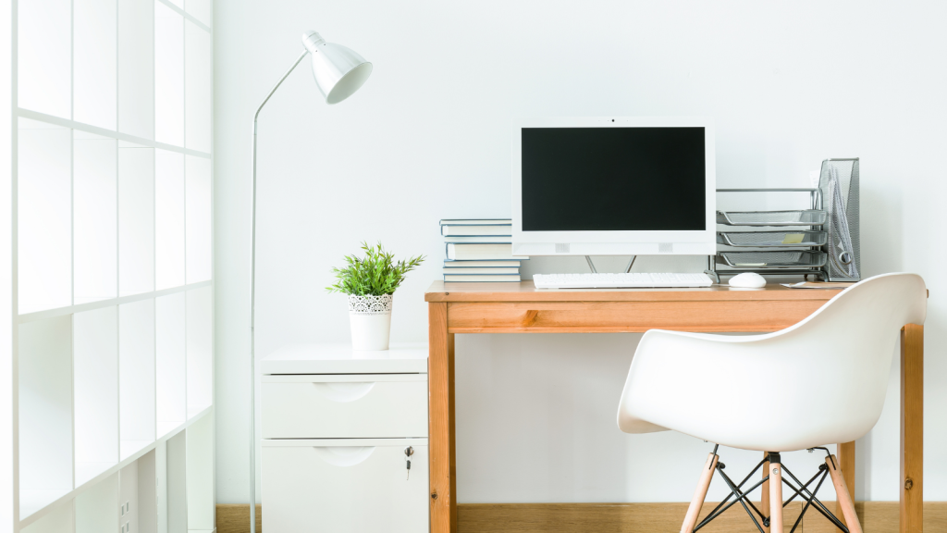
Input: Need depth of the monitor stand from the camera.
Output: 7.2 ft, roughly.
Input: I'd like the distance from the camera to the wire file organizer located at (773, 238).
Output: Approximately 6.8 ft.
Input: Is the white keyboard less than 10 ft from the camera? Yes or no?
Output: yes
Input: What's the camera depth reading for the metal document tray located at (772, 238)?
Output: 6.8 ft.
